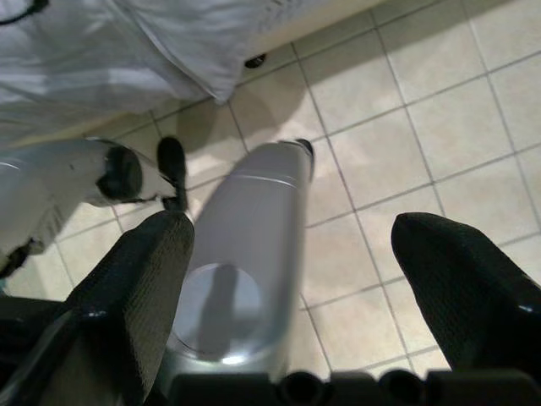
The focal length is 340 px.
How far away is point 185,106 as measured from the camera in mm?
724

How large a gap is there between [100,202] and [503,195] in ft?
2.473

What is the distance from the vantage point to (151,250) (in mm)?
74

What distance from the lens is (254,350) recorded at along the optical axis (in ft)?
0.503

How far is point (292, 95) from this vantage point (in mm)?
711

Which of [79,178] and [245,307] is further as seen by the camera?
[79,178]

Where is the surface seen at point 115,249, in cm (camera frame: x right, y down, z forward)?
(-3.4, 1.1, 7.5)

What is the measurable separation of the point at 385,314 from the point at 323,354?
0.543 feet

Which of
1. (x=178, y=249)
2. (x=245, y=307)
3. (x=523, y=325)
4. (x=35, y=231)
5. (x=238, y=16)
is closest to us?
(x=523, y=325)

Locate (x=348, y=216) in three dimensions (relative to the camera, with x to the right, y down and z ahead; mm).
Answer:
(166, 36, 732)

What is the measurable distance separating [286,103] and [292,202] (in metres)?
0.517

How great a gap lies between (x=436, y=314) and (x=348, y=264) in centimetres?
68.5

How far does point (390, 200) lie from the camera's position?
0.727 meters

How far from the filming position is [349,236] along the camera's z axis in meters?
0.737

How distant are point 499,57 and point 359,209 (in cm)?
40.5

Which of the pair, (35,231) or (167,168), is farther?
(167,168)

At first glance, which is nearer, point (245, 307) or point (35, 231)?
point (245, 307)

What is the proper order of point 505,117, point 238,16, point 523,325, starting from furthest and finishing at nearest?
point 505,117 > point 238,16 > point 523,325

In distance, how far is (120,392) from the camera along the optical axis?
0.066 metres

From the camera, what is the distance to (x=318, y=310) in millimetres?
758

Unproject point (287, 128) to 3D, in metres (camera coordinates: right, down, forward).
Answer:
(0.037, -0.148, 0.719)

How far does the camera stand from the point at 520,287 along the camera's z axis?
6.2 cm

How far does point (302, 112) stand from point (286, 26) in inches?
8.83
